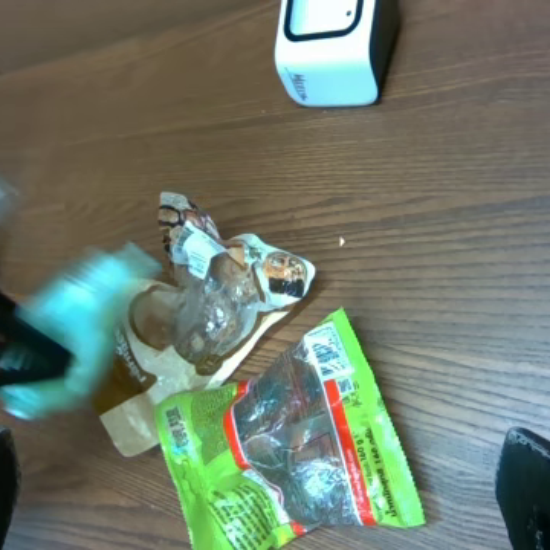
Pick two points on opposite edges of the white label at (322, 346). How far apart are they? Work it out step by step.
Physical size: about 3.7 cm
Endpoints: (315, 328), (335, 376)
Size in the image = sqrt((335 - 315)^2 + (376 - 328)^2) = 52 px
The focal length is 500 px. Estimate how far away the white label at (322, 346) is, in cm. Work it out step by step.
Distance = focal length * physical size / size in the image = 500 * 3.7 / 52 = 35.6 cm
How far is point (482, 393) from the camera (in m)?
0.320
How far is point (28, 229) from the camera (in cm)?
64.6
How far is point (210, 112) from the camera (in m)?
0.549
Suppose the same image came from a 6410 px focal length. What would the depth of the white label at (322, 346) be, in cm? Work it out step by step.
Distance = focal length * physical size / size in the image = 6410 * 3.7 / 52 = 456.1 cm
